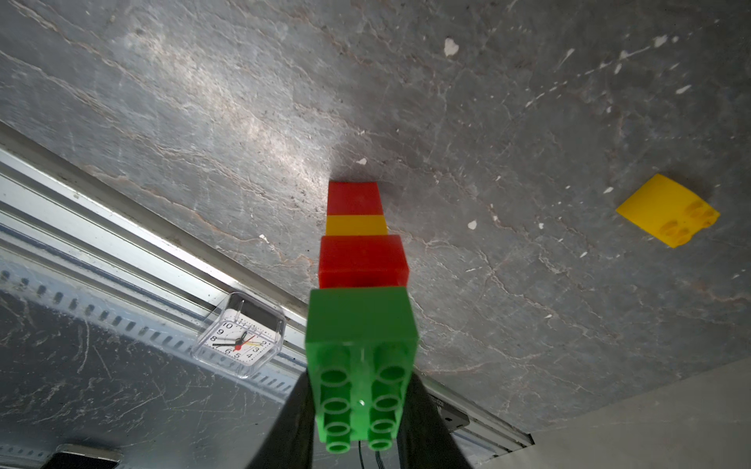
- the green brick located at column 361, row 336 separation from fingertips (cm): 3.4
